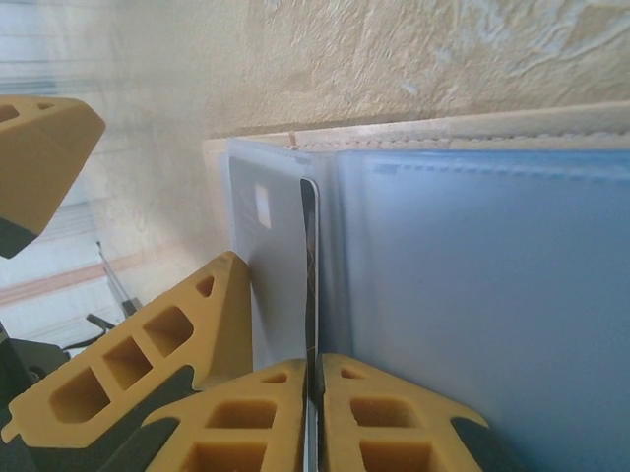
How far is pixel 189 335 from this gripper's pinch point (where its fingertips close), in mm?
38

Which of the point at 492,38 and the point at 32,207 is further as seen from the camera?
the point at 32,207

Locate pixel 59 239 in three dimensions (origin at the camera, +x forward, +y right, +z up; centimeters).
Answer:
(62.0, -40.8, -0.9)

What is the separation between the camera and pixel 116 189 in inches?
13.30

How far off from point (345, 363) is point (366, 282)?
1.9 centimetres

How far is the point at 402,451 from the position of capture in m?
0.060

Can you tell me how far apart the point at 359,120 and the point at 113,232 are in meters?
0.430

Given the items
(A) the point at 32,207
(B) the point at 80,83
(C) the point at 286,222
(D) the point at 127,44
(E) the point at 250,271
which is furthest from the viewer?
(B) the point at 80,83

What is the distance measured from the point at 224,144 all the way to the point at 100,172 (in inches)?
12.67

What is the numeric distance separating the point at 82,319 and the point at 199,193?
0.637 m

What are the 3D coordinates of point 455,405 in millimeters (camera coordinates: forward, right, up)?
(68, 25, -30)

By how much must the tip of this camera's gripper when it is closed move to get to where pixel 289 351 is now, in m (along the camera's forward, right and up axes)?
(0.020, -0.007, -0.001)

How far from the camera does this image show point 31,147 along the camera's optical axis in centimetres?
14.9

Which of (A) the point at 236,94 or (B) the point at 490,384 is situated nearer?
(B) the point at 490,384

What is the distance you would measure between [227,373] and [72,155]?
0.402 ft

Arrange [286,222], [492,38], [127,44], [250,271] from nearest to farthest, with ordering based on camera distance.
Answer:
[492,38]
[286,222]
[250,271]
[127,44]

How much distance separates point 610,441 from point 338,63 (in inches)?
2.96

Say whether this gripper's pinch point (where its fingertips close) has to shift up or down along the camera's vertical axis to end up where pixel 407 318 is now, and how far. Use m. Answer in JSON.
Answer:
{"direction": "up", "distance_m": 0.018}

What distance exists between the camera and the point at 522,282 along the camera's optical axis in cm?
5.5

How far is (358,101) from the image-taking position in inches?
2.99

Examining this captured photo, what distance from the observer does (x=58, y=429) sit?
3.20 inches

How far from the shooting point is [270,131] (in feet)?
0.347

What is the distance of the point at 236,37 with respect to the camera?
0.107 meters

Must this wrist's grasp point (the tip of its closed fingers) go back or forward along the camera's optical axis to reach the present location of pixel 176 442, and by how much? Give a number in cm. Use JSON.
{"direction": "back", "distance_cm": 3.6}

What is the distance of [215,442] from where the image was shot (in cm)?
5.9

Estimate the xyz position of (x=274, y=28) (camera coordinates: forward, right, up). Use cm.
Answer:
(9.2, -0.9, 4.9)

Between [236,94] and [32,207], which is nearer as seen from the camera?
[236,94]
